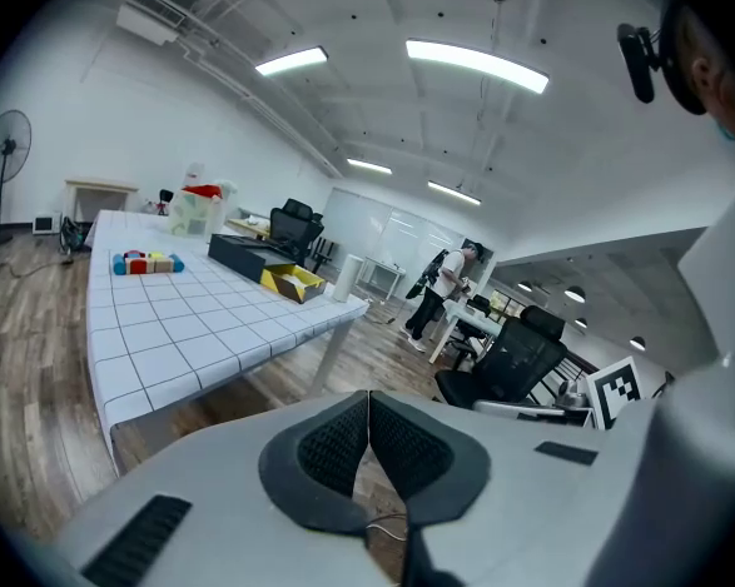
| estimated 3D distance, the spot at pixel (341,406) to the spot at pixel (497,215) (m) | 5.89 |
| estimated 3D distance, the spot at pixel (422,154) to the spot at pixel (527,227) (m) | 3.02 |
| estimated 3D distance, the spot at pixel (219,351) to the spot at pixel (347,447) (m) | 0.27 |
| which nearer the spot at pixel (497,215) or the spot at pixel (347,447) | spot at pixel (347,447) |
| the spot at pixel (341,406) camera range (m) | 0.08 |
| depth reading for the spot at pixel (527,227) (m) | 3.53 |
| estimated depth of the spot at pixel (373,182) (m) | 5.30 |
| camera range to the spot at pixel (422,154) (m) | 3.88 |
